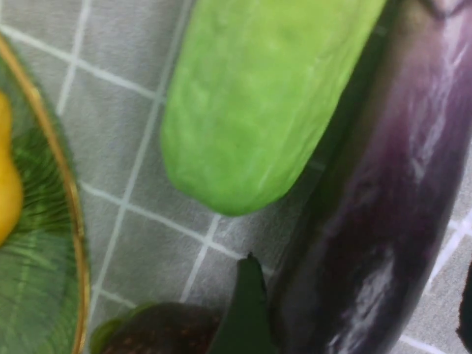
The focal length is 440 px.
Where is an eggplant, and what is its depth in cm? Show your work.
Position in the image: (387, 196)
Edges: (333, 155), (454, 203)
Apparent size = √((454 - 333)² + (203 - 155)²) = 130 px
Real size ≈ 3.7 cm
Depth = focal length · real size / apparent size = 440 · 3.7 / 130 = 12.5 cm
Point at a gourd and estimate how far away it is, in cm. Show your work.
Position in the image: (259, 108)
Edges: (181, 49), (330, 120)
Apparent size = √((330 - 181)² + (120 - 49)²) = 165 px
Real size ≈ 4.7 cm
Depth = focal length · real size / apparent size = 440 · 4.7 / 165 = 12.5 cm
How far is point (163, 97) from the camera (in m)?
0.17
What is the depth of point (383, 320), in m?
0.14
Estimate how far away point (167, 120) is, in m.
0.14
